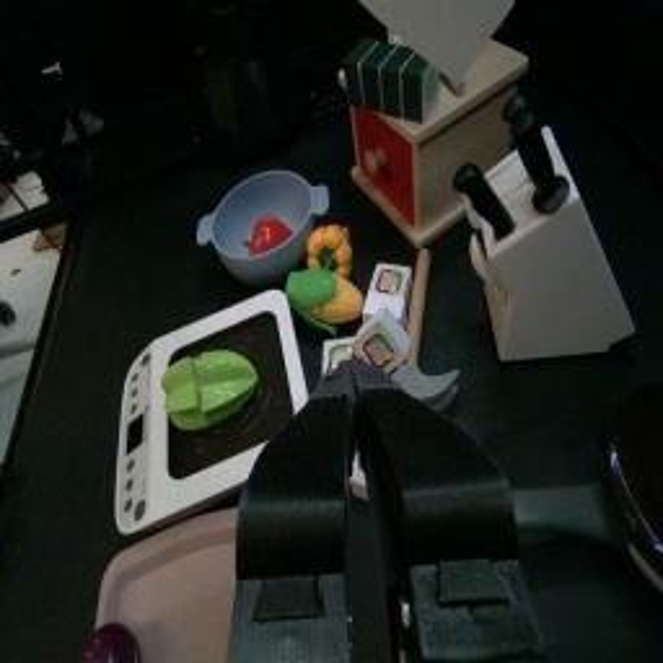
What's the extra depth of the white scale at (x=151, y=428) beyond the pale knife block at (x=547, y=260)? Tell me briefly.
Answer:
Roughly 2.7 inches farther from the camera.
Which is nearer in depth, the red-and-wood box at (x=428, y=130) or the blue bowl at (x=265, y=221)? Tell me briefly.
Answer:
The red-and-wood box is nearer.
Depth difference? the surface at (x=167, y=224) vs. the surface at (x=63, y=356). Tell me briefly.
Answer:
4.4 inches more distance.
What's the depth of the surface at (x=268, y=596) in this frame? Tell me briefly.
Answer:
Close to 2.8 inches.
What distance separates the surface at (x=514, y=63) from the camera? Tell me briefly.
Answer:
16.6 inches, roughly.
What's the depth of the surface at (x=560, y=356) in this frame? Tell me briefly.
Answer:
I'd estimate 14.3 inches.
What's the distance to the surface at (x=97, y=146) from the camera position? Tell me briefly.
Answer:
Its depth is about 34.0 inches.
